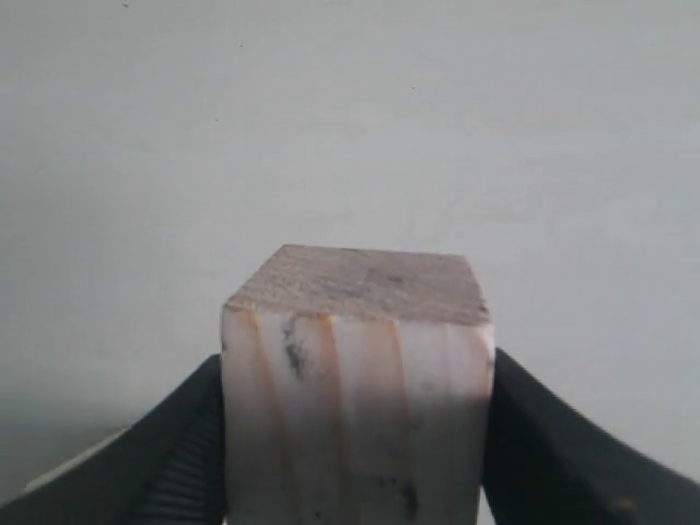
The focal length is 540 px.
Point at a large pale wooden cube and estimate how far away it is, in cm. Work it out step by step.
Position in the image: (358, 356)
Opposite edges: (223, 385), (490, 385)
Apparent size = 490 - 223 = 267 px
Physical size ≈ 4.5 cm
Depth = focal length · physical size / apparent size = 540 · 4.5 / 267 = 9.1 cm
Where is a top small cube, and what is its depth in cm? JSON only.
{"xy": [304, 279], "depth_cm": 10.7}
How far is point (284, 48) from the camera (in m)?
0.284
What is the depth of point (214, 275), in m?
0.298
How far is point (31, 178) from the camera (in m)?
0.319
